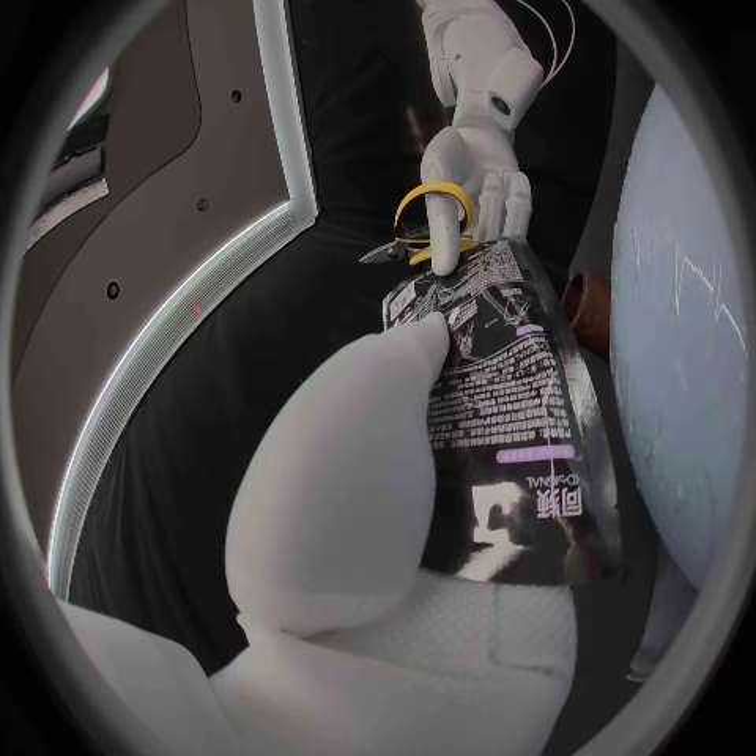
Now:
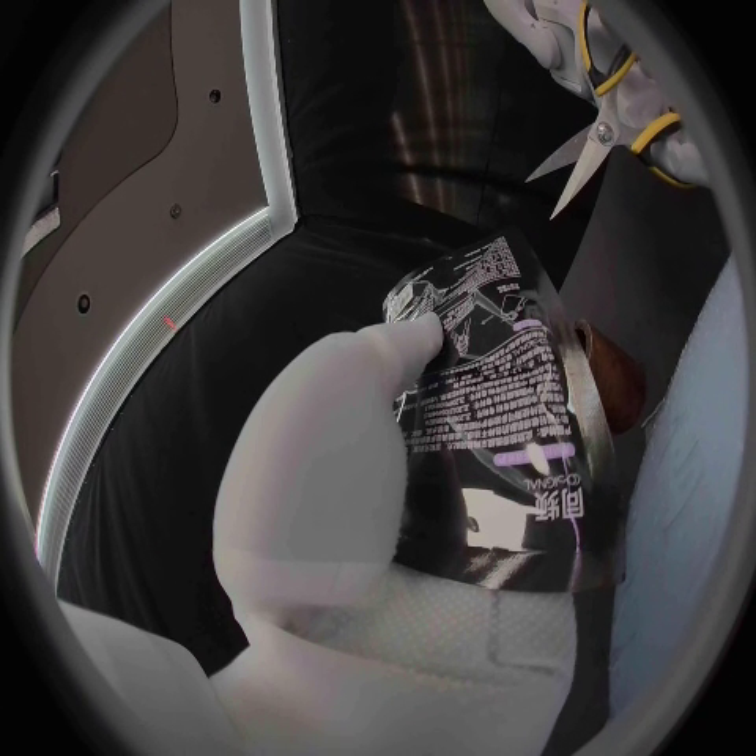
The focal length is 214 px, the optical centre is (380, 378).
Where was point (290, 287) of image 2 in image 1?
[314, 274]
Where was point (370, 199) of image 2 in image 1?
[388, 190]
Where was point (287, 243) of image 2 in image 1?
[309, 235]
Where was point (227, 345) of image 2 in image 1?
[255, 328]
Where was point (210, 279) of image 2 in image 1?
[236, 269]
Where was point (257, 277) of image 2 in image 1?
[282, 267]
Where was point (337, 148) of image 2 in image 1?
[355, 143]
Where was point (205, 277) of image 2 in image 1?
[232, 268]
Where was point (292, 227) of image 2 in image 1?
[312, 220]
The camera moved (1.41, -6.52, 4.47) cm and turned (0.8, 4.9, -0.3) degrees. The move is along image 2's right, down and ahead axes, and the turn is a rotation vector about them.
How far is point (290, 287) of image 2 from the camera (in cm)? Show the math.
Match in image 1: (314, 274)
Lens distortion: too large to triangulate
Depth by eye ≈ 98.0 cm
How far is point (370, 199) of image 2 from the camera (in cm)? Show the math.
Match in image 1: (388, 190)
Lens distortion: too large to triangulate
Depth by eye ≈ 101.1 cm
